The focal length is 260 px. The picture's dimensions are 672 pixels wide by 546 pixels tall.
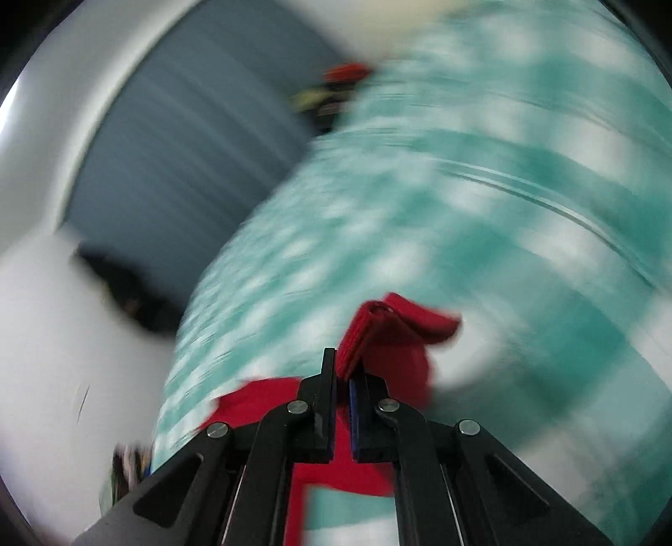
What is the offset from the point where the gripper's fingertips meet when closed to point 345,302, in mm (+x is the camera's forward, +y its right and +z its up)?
(287, 8, 13)

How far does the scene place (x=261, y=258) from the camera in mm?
861

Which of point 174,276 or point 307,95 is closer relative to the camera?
point 307,95

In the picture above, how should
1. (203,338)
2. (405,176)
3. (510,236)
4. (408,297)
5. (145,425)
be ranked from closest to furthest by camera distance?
(510,236)
(408,297)
(405,176)
(203,338)
(145,425)

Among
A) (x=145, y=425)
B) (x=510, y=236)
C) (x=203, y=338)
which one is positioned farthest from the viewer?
(x=145, y=425)

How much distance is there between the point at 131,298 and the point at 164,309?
1.262 ft

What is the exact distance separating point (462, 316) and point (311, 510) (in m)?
0.292

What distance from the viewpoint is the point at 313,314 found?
1.518 ft

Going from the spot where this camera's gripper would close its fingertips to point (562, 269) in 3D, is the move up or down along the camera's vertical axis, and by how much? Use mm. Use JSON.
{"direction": "up", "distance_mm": 55}

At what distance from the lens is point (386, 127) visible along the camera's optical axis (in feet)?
2.172

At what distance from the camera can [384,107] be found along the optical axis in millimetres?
700

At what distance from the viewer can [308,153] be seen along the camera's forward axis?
1.903 meters

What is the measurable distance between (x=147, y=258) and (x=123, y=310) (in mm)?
608

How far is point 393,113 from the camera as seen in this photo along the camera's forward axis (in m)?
0.637

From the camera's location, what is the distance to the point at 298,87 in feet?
5.542

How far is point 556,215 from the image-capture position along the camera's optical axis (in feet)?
0.659

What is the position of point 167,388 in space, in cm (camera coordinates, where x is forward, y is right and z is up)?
(88.3, -74.8, -43.5)

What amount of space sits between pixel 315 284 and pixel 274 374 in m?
0.193

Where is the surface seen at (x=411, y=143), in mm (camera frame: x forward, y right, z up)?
(525, 169, 340)

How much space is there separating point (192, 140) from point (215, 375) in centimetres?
201.6

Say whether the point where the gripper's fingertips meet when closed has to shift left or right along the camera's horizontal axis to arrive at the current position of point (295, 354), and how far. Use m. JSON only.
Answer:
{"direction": "left", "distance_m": 0.076}

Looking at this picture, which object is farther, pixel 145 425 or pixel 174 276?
pixel 174 276

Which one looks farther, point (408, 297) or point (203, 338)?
point (203, 338)

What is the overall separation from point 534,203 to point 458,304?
0.521 ft

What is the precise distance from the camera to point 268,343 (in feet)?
1.667

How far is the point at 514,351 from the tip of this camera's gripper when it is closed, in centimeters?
17.5

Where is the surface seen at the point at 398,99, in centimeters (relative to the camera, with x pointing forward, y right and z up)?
(61.2, 17.6, 56.6)
